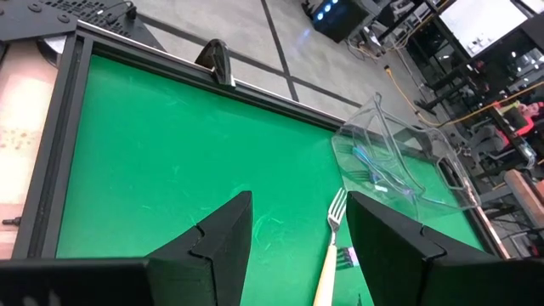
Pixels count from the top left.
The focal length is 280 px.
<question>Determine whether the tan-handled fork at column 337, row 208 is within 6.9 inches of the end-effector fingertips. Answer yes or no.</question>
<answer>No</answer>
